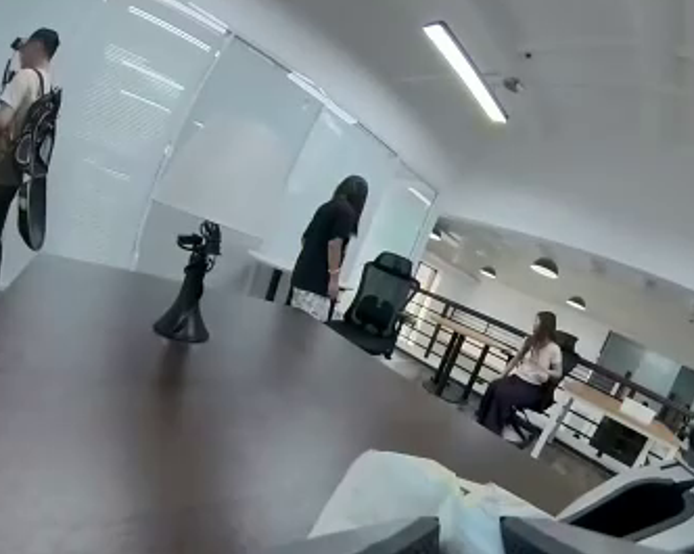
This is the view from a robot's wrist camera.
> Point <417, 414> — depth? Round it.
Approximately 0.54 m
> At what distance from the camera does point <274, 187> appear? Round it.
Approximately 0.57 m
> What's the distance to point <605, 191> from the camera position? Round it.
Approximately 2.74 m
